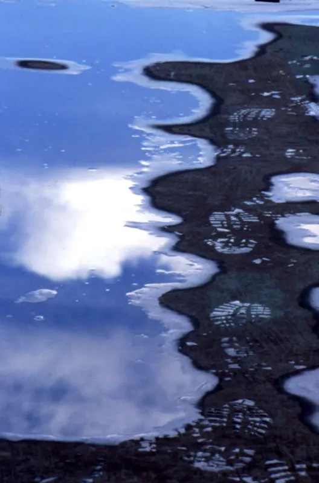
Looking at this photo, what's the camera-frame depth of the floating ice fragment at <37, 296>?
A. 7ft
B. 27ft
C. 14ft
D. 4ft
A
